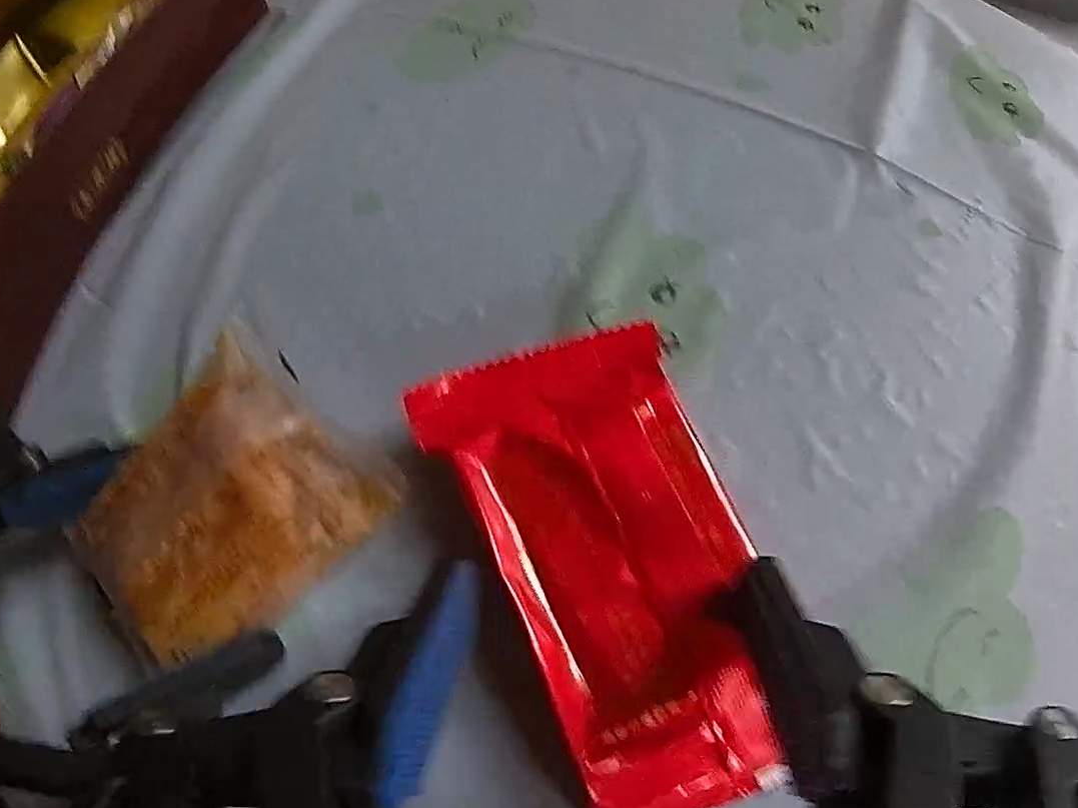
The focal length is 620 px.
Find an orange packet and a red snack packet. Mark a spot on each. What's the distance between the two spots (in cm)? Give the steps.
Orange packet: at (239, 509), depth ≈ 12.4 cm
Red snack packet: at (600, 539), depth ≈ 12.4 cm
Gap across the image ≈ 8.4 cm
Depth gap = 12.4 - 12.4 = 0.0 cm
Distance = √(gap across the image² + depth gap²) = √(8.4² + 0.0²) = 8.4 cm
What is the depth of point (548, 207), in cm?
17.8
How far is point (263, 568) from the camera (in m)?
0.121
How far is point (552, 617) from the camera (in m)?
0.120
